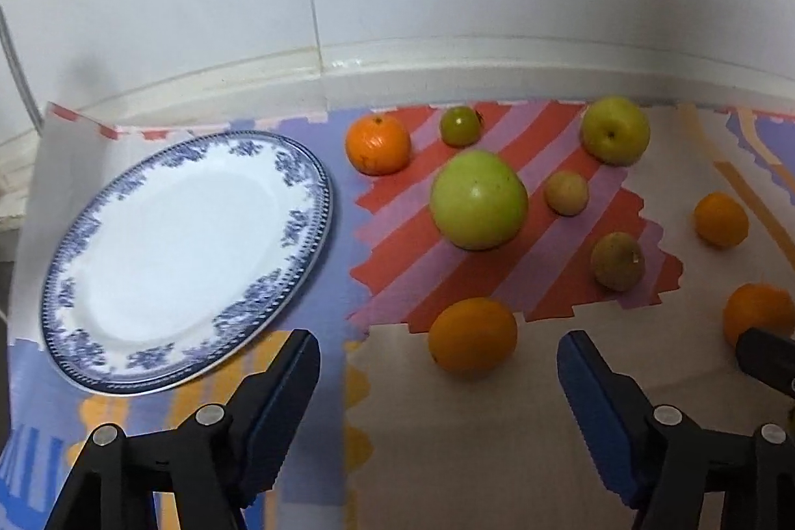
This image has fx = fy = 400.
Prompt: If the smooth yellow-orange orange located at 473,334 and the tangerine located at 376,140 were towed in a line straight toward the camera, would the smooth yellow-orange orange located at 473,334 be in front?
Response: yes

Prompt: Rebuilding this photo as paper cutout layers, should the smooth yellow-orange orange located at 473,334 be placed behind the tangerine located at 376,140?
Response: no

